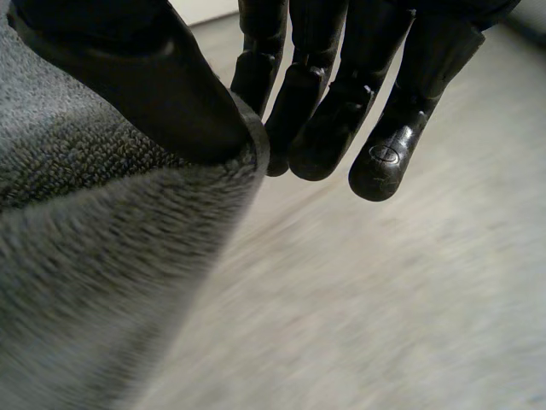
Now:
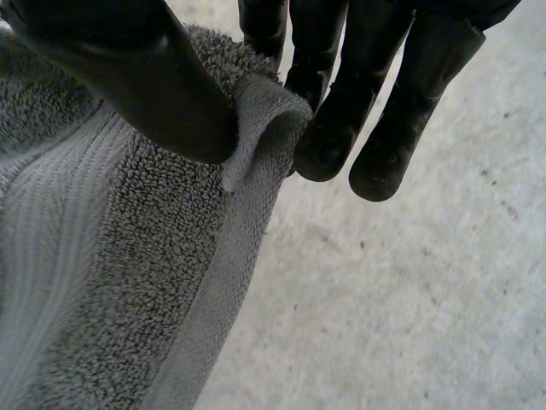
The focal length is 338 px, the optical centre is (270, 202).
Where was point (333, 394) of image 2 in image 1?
out of view
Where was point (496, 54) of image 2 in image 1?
[541, 264]
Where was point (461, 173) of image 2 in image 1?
[514, 396]
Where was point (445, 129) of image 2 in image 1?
[493, 334]
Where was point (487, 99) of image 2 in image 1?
[536, 310]
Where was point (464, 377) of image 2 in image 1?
out of view
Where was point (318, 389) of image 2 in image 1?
out of view
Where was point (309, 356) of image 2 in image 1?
out of view
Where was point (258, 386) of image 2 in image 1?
out of view
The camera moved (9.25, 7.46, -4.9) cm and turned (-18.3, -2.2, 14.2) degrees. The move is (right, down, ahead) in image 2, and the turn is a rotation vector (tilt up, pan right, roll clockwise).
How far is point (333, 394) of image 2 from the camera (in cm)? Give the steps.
Match in image 1: out of view, so can't triangulate
Estimated depth: about 50.6 cm
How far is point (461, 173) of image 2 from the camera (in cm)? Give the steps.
Match in image 1: (514, 396)
Lens distortion: small
Without the rotation = (514, 396) rotated by (18.3, 2.2, -14.2) degrees = (535, 215)
Parallax in x = 535 - 461 = 74 px
Pixels from centre = 535 - 270 = 265 px
Depth = (focal length * move right - pixels from centre * move ahead) / parallax = (338 * 9.25 - 265 * (-4.9)) / 74 = (3126.5 - (-1298.5)) / 74 = 4425 / 74 = 59.8 cm
